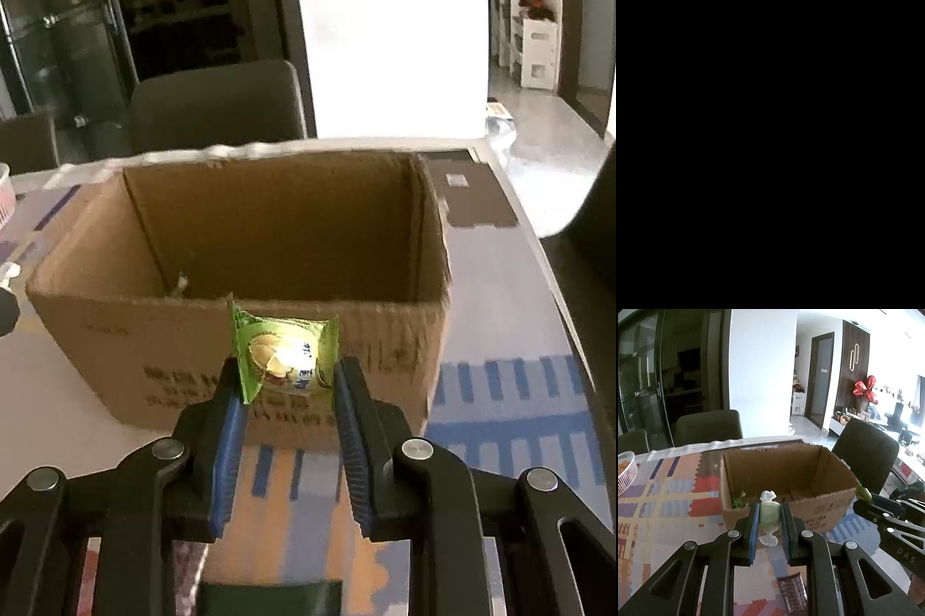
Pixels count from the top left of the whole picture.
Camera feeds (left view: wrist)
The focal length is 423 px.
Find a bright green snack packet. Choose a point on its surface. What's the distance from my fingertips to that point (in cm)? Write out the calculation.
Where the fingertips would meet: pixel (294, 372), depth ≈ 12.9 cm
Bright green snack packet: pixel (285, 348), depth ≈ 10.4 cm
Ahead = object depth − fingertip depth = 10.4 − 12.9 = -2.5 cm
Right of the fingertips ≈ -0.3 cm
Down from the fingertips ≈ -1.3 cm
Distance = √(ahead² + right² + down²) = √((-2.5)² + (-0.3)² + (-1.3)²) = 2.8 cm
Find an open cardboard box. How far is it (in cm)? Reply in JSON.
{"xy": [121, 332], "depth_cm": 21.0}
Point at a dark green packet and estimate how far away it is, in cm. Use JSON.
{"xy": [267, 615], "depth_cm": 17.8}
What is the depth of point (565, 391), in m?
0.27
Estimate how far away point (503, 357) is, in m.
0.30
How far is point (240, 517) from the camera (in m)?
0.24
